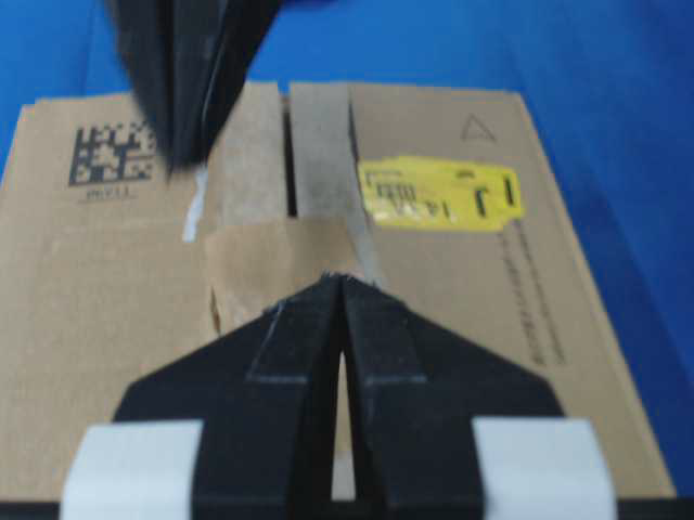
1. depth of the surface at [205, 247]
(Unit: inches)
9.2 in
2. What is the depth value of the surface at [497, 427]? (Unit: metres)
0.085 m
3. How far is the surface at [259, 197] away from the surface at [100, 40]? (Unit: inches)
11.7 in
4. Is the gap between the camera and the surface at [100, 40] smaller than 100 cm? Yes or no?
yes
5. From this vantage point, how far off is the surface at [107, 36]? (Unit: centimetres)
48.0 cm
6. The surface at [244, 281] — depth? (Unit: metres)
0.226 m
